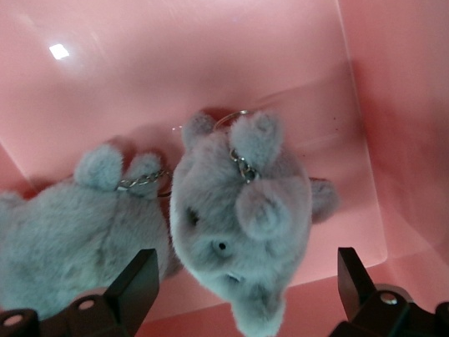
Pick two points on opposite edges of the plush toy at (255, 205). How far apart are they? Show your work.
Physical size: about 7.3 cm
Endpoints: (185, 267), (302, 166)
Size in pixels = sqrt((302 - 185)^2 + (267 - 166)^2) = 155 px
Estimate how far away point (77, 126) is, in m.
0.195
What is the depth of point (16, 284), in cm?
15.3
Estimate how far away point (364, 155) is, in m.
0.209
